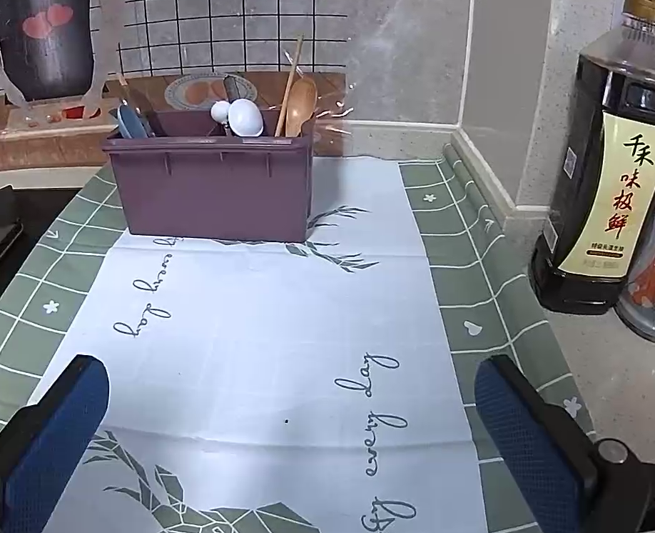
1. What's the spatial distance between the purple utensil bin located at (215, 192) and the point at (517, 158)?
approximately 0.276 m
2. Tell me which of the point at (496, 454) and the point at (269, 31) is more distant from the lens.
the point at (269, 31)
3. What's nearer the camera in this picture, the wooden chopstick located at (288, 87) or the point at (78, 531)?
the point at (78, 531)
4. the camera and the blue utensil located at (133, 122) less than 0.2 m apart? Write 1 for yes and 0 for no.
0
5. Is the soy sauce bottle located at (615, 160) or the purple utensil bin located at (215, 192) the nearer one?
the soy sauce bottle
